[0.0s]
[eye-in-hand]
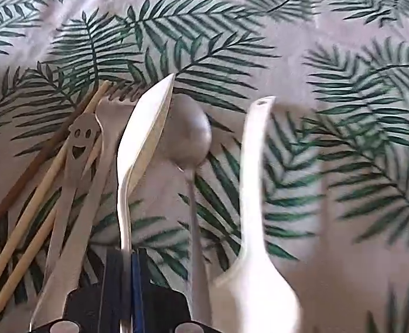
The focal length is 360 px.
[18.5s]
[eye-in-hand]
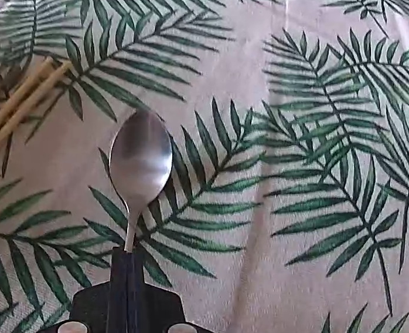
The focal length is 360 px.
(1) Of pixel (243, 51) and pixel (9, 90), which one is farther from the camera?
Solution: pixel (243, 51)
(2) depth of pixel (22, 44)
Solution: 214mm
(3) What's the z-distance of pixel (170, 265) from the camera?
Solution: 152mm
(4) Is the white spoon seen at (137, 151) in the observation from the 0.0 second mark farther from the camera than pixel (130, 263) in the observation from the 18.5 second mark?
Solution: yes
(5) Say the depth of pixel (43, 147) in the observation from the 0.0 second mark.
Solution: 210mm
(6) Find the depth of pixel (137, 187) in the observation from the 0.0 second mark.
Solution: 195mm
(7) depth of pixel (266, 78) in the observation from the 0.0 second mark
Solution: 246mm
